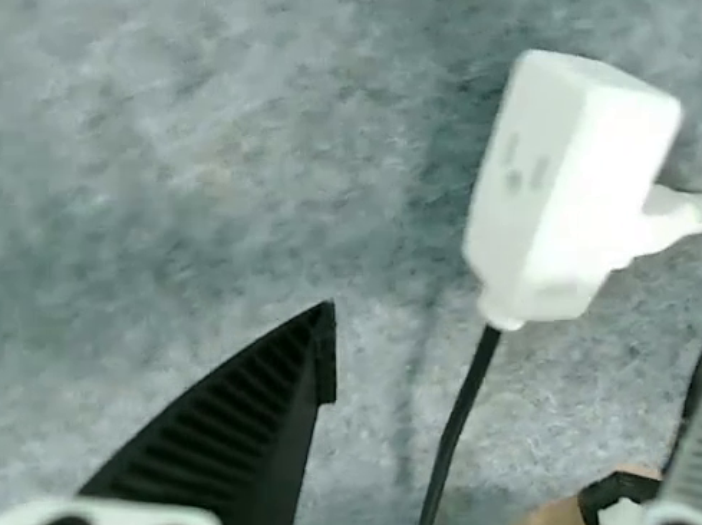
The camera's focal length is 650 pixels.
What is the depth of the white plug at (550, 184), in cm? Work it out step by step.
Actual size ≈ 4.9 cm
Endpoints: (467, 229), (681, 116)
Size in the image = √((681 - 467)² + (229 - 116)²) = 242 px
Distance from the camera = focal length · actual size / size in the image = 650 · 4.9 / 242 = 13.2 cm
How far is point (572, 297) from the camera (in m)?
0.133
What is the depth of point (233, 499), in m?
0.083
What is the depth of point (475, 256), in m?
0.144
